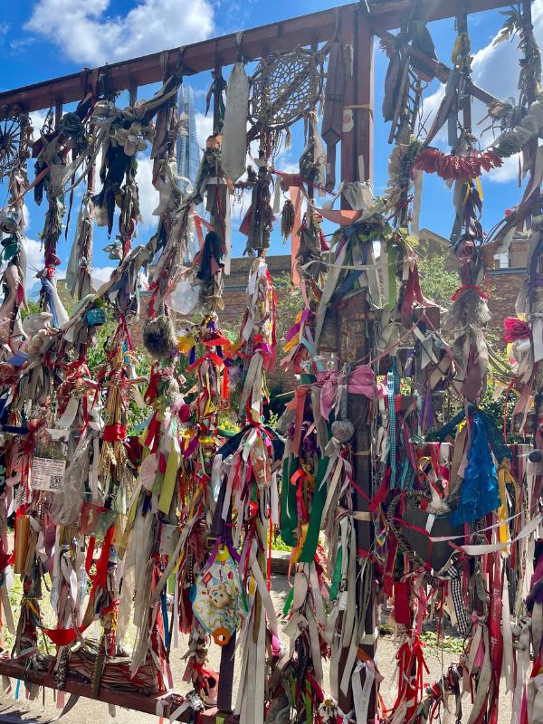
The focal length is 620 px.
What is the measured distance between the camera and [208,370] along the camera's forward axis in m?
2.08

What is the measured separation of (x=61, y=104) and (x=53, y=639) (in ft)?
6.83

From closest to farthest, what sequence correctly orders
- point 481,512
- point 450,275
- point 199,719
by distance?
point 481,512, point 199,719, point 450,275

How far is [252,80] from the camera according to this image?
80.9 inches

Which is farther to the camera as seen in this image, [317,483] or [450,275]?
[450,275]

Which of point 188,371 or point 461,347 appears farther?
point 188,371

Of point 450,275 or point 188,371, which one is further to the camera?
point 450,275

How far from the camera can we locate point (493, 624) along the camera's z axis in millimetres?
1686

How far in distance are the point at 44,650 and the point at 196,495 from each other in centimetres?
129

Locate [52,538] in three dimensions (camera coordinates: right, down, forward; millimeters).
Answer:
(-832, 668, 2367)

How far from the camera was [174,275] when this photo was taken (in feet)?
7.02

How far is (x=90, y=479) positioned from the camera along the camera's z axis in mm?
2201

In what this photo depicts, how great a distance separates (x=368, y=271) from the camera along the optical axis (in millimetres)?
1760

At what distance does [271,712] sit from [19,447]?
1.37 m

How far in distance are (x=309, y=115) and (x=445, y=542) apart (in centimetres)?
137

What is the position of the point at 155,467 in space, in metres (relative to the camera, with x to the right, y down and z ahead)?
(-0.39, 0.35, 2.07)

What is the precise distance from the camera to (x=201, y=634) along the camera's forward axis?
2.04 m

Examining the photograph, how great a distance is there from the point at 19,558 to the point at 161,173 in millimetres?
1546

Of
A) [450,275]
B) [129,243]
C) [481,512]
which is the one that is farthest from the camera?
[450,275]

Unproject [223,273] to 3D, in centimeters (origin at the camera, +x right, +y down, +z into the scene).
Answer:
(-16, -30, 211)

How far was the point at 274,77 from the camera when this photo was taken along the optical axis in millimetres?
2025

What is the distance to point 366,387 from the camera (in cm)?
175

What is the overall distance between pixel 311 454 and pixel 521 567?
0.65 metres
